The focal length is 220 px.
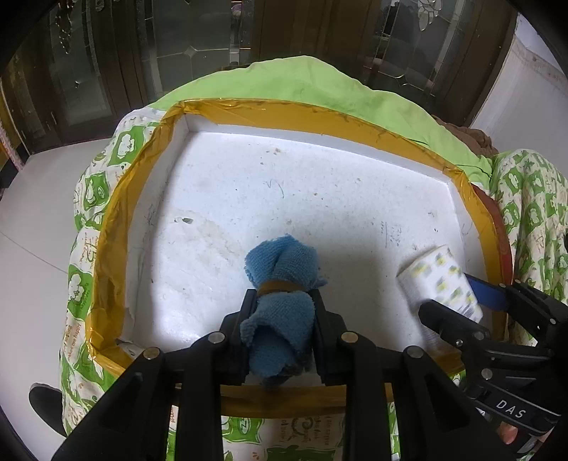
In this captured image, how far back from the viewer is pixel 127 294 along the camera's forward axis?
0.10 m

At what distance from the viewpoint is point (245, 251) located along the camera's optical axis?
14.1 centimetres

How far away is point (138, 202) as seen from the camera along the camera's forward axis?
118 mm

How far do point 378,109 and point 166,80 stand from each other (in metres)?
0.96

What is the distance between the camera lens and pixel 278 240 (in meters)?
0.12

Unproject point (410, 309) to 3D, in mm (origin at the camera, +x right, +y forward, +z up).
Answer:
(97, 141, -54)

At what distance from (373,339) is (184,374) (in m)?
0.12

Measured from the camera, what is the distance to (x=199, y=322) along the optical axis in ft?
0.39

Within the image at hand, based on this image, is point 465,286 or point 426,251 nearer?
point 465,286

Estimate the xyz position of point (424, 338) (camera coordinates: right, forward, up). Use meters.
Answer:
(0.111, 0.132, -0.079)

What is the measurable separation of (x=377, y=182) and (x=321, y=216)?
7.0cm

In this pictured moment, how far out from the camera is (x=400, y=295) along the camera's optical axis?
0.474 feet

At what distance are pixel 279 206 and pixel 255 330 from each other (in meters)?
0.10

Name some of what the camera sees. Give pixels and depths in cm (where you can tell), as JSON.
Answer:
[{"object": "tan band", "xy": [277, 287]}, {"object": "shallow white foam tray", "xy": [320, 199], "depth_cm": 16.5}]

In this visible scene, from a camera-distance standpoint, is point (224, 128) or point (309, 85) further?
point (309, 85)

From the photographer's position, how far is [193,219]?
0.14 metres

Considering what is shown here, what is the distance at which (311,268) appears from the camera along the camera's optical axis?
0.12 m
